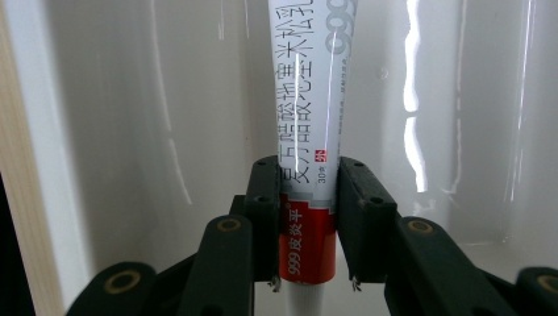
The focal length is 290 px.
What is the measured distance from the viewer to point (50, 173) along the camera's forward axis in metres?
0.19

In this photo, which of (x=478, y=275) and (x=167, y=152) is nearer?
(x=478, y=275)

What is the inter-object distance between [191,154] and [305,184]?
0.363ft

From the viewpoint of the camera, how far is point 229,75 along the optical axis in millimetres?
171

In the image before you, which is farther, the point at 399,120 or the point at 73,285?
the point at 73,285

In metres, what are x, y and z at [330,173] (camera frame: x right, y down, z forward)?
(0.017, 0.005, 0.091)

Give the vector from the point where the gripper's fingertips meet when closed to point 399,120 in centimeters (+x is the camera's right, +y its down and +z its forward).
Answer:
(6.1, -2.8, 5.3)

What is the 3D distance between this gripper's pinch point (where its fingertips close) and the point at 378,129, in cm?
7.7

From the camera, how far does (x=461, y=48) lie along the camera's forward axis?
0.16 metres

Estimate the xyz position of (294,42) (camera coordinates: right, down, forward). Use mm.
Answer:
(4, -33, 82)

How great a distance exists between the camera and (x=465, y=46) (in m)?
0.15

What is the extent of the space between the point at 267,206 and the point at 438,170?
136mm

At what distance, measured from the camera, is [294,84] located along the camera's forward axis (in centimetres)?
8.5

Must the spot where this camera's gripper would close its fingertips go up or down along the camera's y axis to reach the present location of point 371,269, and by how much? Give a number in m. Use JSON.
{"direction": "down", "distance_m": 0.023}

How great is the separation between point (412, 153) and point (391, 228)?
0.11 m

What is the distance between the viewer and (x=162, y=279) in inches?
2.37

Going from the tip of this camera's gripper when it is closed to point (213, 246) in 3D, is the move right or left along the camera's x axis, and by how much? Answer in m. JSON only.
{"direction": "left", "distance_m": 0.023}

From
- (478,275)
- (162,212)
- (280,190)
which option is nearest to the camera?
(478,275)

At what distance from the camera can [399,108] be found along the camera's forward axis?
16.4 centimetres

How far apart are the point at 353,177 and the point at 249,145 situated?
9.9 cm

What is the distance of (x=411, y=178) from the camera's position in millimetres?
171

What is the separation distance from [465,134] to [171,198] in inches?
7.20

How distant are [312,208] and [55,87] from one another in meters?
0.18

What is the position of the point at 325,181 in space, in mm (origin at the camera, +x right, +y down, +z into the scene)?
(15, 7, 91)

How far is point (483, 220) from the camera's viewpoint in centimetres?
17.2

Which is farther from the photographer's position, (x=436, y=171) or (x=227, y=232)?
(x=436, y=171)

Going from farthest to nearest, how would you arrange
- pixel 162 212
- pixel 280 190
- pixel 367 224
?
1. pixel 162 212
2. pixel 280 190
3. pixel 367 224
